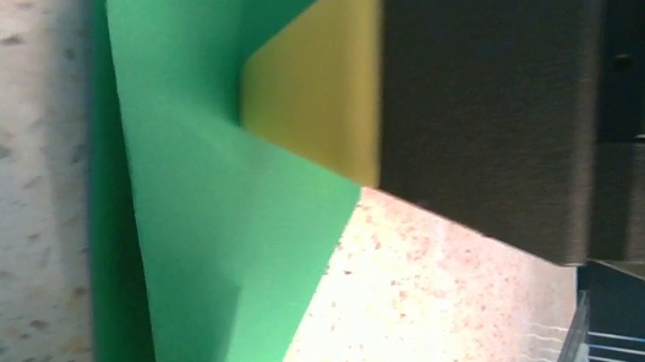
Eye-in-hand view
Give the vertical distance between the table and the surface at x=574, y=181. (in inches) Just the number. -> 3.0
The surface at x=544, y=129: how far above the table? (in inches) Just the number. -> 2.8
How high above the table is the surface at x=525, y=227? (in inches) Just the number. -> 2.7
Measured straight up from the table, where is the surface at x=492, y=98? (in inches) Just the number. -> 2.5
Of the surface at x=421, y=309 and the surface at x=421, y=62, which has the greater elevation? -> surface at x=421, y=62
